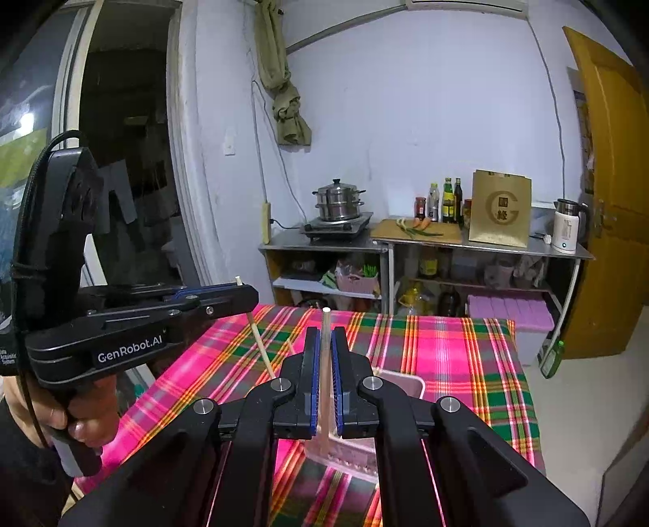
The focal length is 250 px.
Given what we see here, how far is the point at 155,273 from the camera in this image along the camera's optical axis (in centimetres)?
270.6

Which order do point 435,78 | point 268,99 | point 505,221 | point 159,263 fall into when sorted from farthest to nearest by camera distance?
point 159,263, point 268,99, point 435,78, point 505,221

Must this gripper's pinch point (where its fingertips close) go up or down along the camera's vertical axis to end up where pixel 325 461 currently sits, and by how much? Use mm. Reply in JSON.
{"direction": "down", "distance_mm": 240}

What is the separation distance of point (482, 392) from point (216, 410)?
1.523ft

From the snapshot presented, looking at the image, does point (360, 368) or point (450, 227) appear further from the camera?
point (450, 227)

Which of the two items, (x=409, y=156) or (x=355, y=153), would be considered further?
(x=355, y=153)

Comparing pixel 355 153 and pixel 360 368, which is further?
pixel 355 153

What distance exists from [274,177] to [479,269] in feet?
4.489

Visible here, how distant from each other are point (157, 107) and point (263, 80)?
1350mm

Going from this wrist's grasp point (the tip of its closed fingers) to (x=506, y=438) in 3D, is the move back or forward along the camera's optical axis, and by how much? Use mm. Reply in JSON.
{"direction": "forward", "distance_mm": 114}

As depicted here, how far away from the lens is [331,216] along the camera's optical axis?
4.417 feet

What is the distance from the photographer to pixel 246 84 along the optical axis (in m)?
1.104

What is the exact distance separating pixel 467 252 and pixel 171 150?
1751mm

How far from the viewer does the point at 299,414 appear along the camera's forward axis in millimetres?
68

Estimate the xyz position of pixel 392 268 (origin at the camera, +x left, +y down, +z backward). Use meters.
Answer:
(-0.338, -0.020, -1.188)

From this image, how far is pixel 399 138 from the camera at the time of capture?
1299mm

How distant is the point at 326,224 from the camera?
1.299 m

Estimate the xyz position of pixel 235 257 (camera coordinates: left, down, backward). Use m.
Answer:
(0.469, -0.078, -1.277)

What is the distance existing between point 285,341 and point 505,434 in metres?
0.513

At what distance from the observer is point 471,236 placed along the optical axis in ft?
3.236

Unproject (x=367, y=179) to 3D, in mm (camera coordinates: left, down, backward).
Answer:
(-280, -587, -1491)

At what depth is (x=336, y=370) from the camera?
8.7 cm

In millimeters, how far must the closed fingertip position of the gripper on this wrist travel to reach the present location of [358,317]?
522

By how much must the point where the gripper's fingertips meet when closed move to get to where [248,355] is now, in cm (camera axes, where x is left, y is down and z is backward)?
(17.5, 15.8, -41.6)

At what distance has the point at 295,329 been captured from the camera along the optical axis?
0.622 m

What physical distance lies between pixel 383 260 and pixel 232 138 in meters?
1.017

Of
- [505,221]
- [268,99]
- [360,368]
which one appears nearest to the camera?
[360,368]
